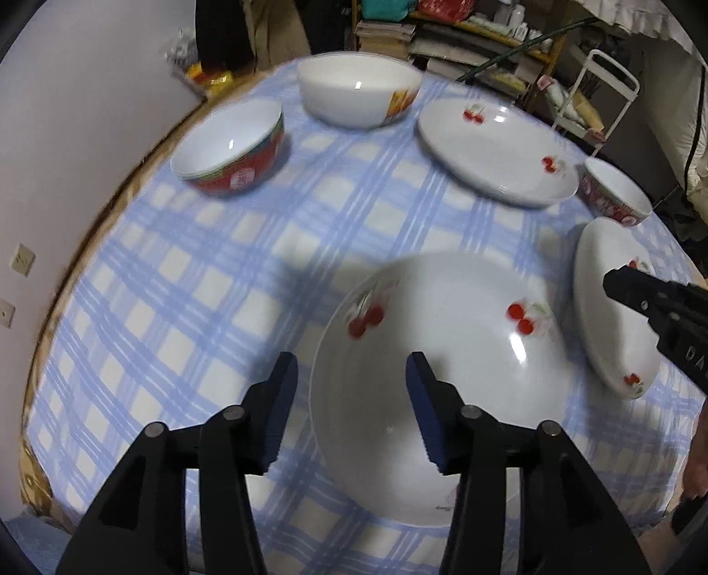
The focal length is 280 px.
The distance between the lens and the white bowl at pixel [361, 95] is 20.8 centimetres.
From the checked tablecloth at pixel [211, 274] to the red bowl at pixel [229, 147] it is 13.7 centimetres.
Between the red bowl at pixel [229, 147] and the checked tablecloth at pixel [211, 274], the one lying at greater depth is the red bowl.
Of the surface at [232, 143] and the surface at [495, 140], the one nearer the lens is the surface at [232, 143].
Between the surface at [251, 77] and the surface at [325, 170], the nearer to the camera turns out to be the surface at [325, 170].
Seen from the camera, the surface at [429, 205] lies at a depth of 22.8 centimetres.
